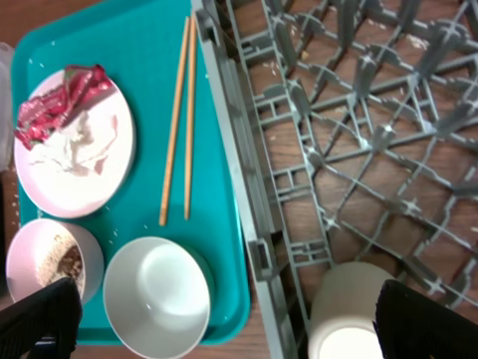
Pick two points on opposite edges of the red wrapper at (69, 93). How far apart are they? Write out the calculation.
Physical size ~ 13.4 cm
Opposite edges: (16, 137), (101, 67)
Size in the image = sqrt((101 - 16)**2 + (137 - 67)**2) = 110 px
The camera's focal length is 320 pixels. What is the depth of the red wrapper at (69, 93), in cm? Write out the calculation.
Distance = focal length * physical size / size in the image = 320 * 13.4 / 110 = 39.0 cm
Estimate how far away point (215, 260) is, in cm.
34.4
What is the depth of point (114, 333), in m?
0.376
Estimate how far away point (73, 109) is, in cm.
38.6
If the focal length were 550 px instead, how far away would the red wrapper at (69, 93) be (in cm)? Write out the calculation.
Distance = focal length * physical size / size in the image = 550 * 13.4 / 110 = 67.0 cm
